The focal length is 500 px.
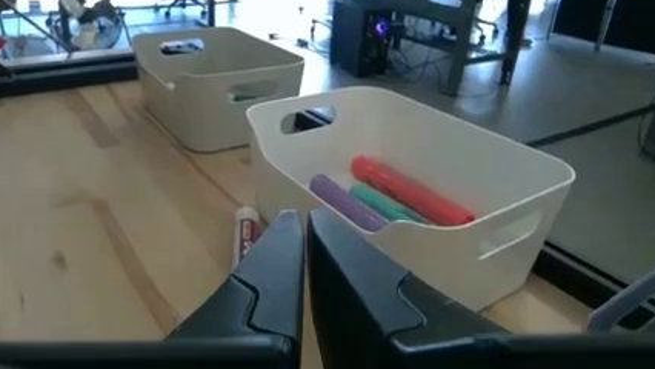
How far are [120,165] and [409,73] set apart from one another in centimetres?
341.5

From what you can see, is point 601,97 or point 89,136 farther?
point 601,97

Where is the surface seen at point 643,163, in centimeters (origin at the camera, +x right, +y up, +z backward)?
(149.2, 10.5, -257.7)

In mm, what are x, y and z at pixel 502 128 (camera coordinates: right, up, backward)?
(944, 313, -2869)

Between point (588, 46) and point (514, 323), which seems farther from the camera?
point (588, 46)

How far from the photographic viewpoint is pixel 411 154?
1.399 feet

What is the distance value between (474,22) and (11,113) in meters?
3.19

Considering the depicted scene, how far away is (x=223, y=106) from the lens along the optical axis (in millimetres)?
467

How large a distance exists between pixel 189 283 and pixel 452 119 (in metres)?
0.22

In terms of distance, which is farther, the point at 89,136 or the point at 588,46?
the point at 588,46

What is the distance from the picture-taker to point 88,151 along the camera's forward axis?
467 millimetres

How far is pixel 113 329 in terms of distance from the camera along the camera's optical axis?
0.28 metres

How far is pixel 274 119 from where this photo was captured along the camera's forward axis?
1.308 feet

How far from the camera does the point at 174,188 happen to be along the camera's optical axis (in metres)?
0.42

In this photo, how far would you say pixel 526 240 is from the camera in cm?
31.7

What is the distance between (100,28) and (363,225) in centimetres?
354.9

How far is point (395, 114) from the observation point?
0.43 meters

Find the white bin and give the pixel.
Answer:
(391, 192)
